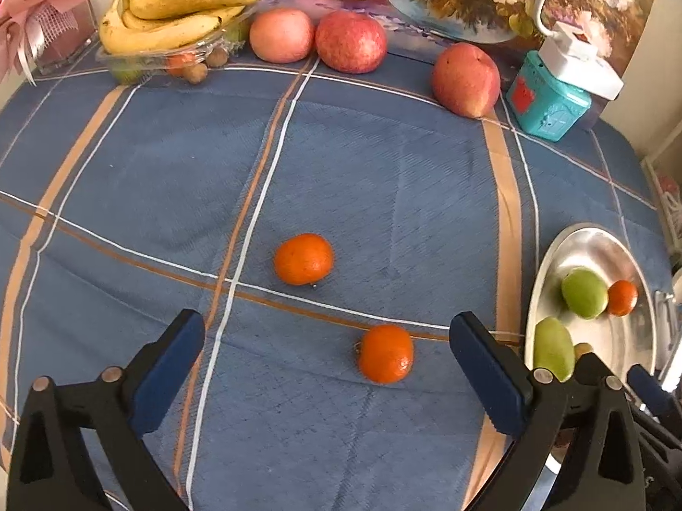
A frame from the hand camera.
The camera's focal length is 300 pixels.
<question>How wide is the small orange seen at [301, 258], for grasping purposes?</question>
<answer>36 millimeters</answer>
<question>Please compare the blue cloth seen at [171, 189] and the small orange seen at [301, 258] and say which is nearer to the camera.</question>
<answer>the small orange</answer>
